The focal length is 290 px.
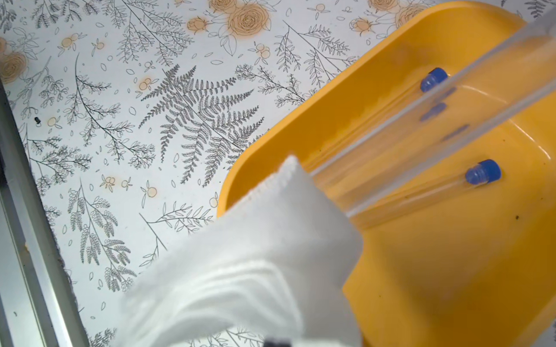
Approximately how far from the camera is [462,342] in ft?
0.556

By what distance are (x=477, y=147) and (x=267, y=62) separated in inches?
7.79

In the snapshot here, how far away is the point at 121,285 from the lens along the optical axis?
24.0 cm

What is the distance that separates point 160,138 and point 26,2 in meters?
0.268

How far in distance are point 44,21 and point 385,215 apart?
0.421m

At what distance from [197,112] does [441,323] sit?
248 millimetres

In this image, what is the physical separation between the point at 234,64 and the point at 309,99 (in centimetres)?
13.1

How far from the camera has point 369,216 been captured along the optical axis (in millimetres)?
224

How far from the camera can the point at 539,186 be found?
0.212 metres

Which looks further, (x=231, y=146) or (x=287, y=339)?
(x=231, y=146)

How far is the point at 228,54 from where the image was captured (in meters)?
0.289

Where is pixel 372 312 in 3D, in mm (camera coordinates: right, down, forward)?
(66, 89, 207)

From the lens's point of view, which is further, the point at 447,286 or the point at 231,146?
the point at 231,146

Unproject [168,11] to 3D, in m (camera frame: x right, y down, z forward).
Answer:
(-0.122, -0.170, 0.317)

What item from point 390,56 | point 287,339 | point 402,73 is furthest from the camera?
point 402,73

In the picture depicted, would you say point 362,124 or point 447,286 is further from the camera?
point 362,124

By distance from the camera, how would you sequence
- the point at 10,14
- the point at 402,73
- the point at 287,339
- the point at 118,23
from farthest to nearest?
the point at 10,14, the point at 118,23, the point at 402,73, the point at 287,339

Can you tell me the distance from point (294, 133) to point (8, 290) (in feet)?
0.855

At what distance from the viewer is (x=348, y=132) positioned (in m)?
0.240

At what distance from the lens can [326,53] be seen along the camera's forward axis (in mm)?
274

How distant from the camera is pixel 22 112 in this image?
30.3 centimetres

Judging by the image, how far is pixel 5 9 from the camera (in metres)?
0.352

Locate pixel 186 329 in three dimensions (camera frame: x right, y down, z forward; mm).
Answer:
(-24, 38, 82)
